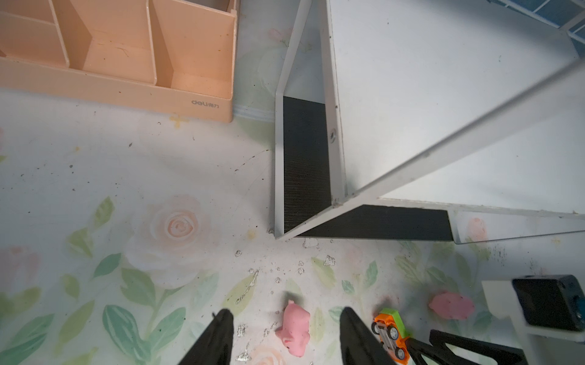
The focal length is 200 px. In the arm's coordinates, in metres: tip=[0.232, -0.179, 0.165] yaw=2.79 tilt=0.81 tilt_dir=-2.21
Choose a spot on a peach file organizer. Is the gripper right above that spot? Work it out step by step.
Peach file organizer: at (137, 53)
Going straight down, the gripper lands at: (247, 281)
Offset right in the picture ≈ -0.145 m
Offset up in the picture ≈ 0.239 m
Picture right, in the arm's axes = (cos(yaw), sin(yaw)) = (cos(2.79), sin(2.79)) = (-0.939, 0.344)
Picture up, in the arm's axes = (-sin(yaw), cos(yaw)) = (-0.344, -0.939)
Move = offset right · picture right + offset up · picture up = -0.145 · (-0.939, 0.344) + 0.239 · (-0.344, -0.939) = (0.054, -0.274) m
Goal = tip + move = (0.232, -0.179) + (0.054, -0.274) = (0.286, -0.453) m
Distance to move = √(0.054² + (-0.274)²) = 0.279 m
Lined up (within 0.02 m)? 0.279 ≥ 0.02, so no
